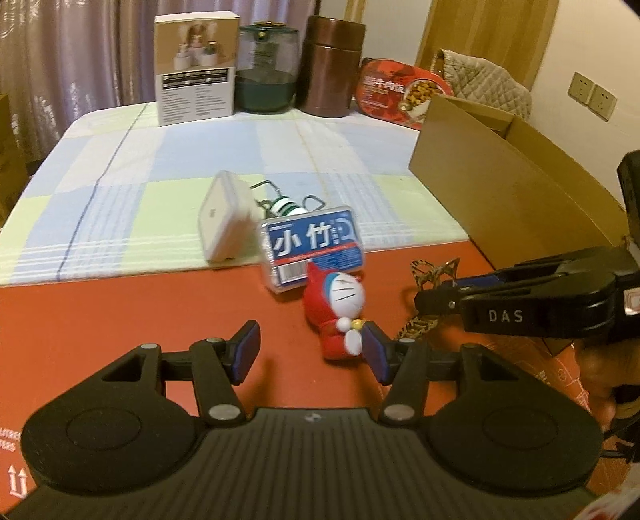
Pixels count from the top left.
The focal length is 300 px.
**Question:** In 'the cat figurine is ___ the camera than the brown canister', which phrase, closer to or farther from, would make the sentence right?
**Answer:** closer to

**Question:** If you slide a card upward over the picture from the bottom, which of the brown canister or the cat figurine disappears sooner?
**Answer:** the cat figurine

